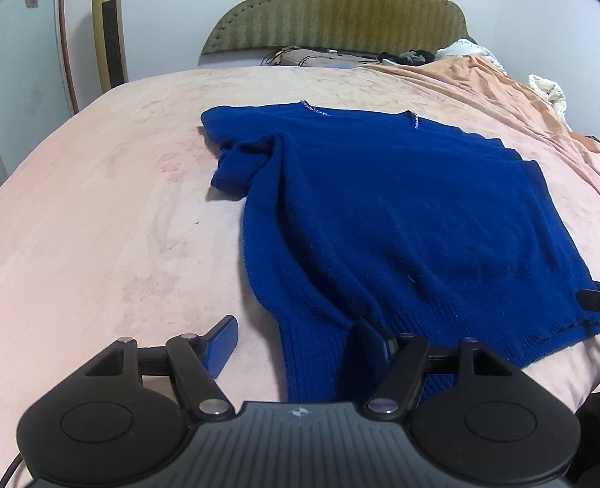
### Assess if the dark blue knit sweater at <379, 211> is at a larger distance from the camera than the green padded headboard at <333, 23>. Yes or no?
No

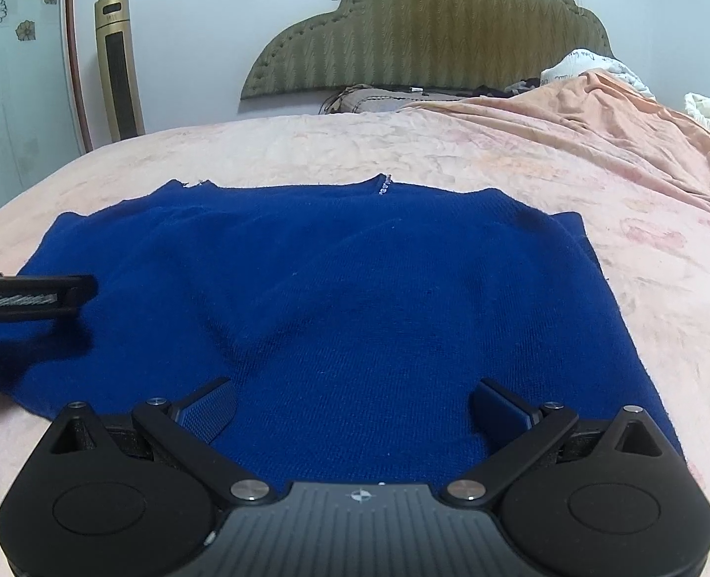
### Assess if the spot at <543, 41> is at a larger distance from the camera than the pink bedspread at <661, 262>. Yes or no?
Yes

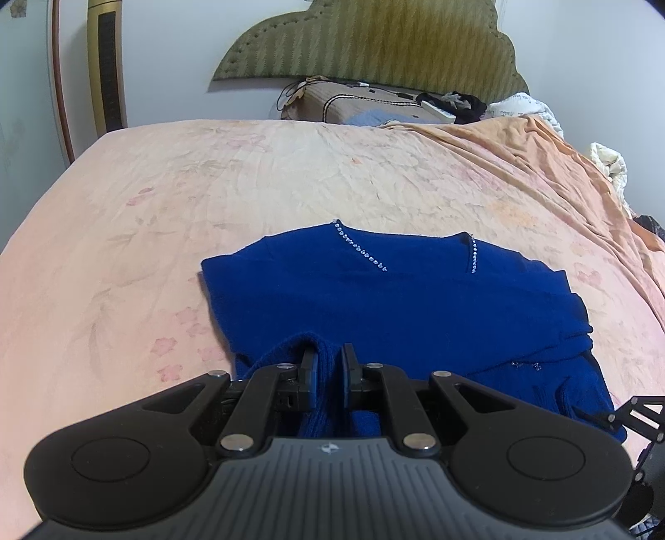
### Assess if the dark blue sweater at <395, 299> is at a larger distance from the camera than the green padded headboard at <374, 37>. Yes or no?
No

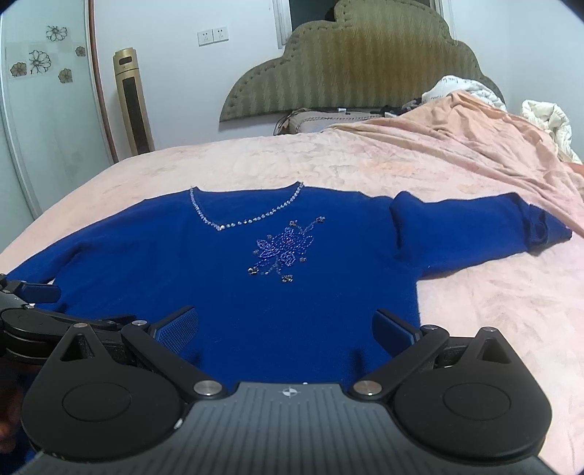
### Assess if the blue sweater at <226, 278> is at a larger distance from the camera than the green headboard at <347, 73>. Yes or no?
No

